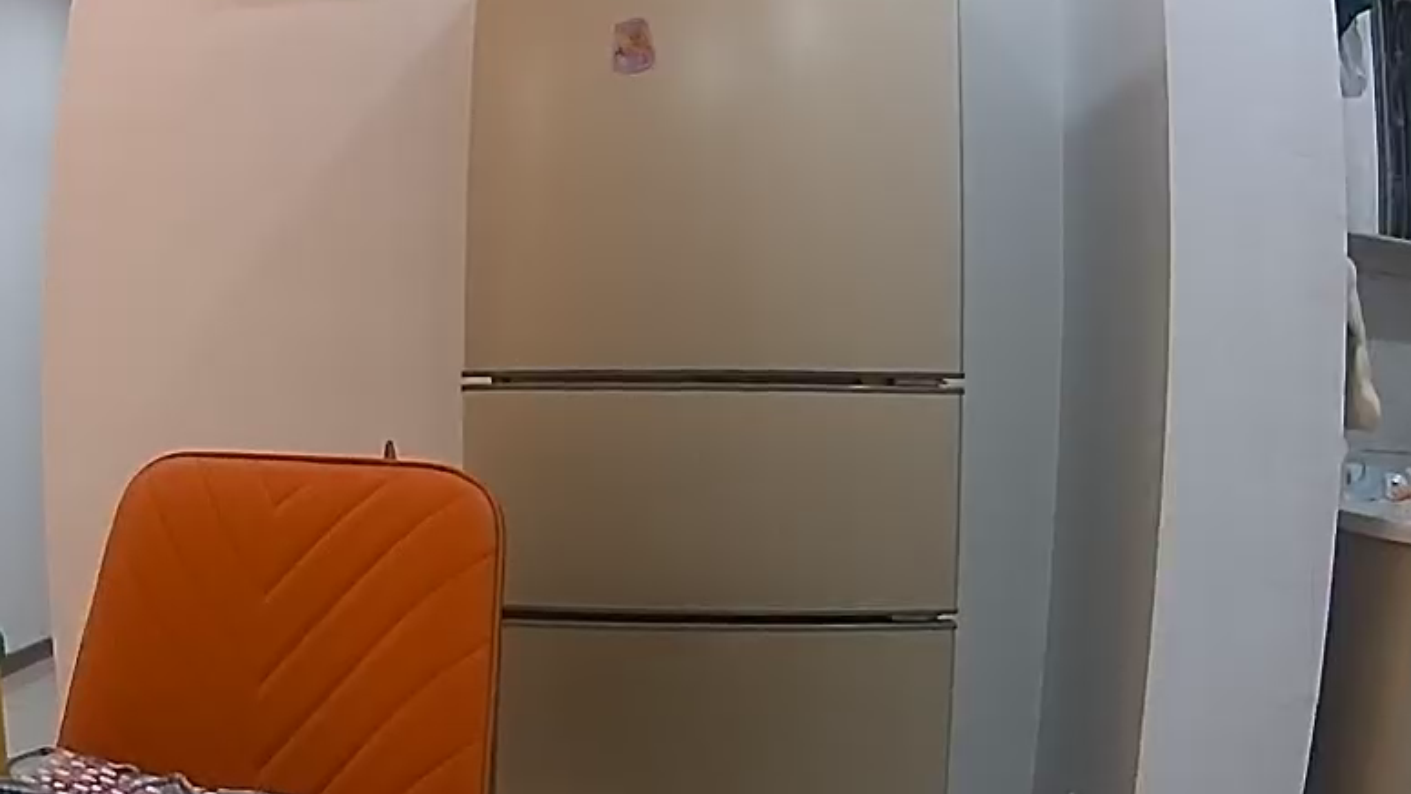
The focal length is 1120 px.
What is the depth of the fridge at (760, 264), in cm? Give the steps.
Actual span ≈ 50.9 cm
Endpoints: (468, 257), (960, 270)
Span in pixels = sqrt((960 - 468)^2 + (270 - 257)^2) = 492 px
Depth = focal length * actual span / span in pixels = 1120 * 50.9 / 492 = 115.9 cm
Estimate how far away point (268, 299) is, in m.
1.608
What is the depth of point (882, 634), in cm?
115.8
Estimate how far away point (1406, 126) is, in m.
1.567
